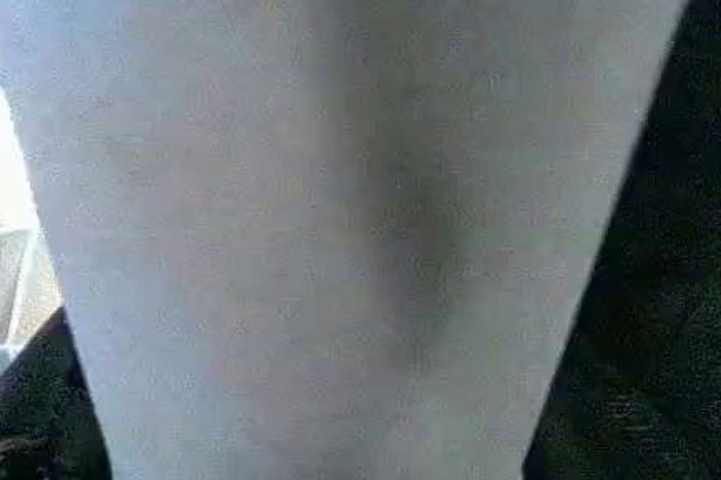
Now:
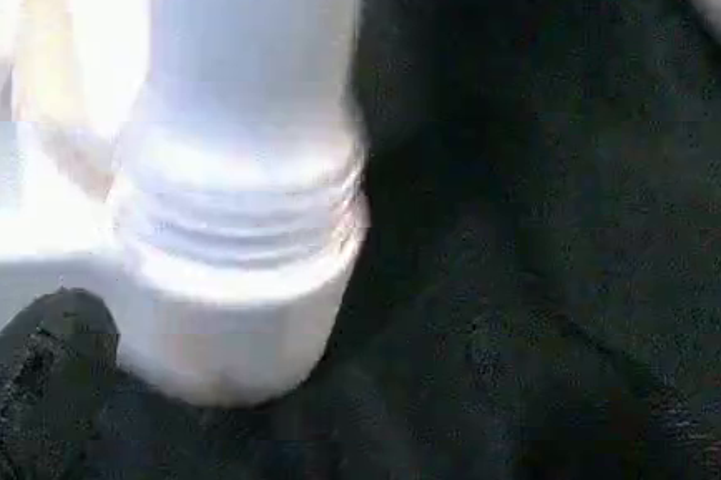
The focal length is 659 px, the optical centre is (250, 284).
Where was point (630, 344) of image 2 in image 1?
out of view
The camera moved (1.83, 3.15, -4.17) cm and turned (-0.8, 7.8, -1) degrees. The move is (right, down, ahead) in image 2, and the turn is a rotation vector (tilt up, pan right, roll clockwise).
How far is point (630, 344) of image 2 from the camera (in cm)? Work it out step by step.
In image 1: out of view, so can't triangulate
Estimated depth ≈ 17.6 cm
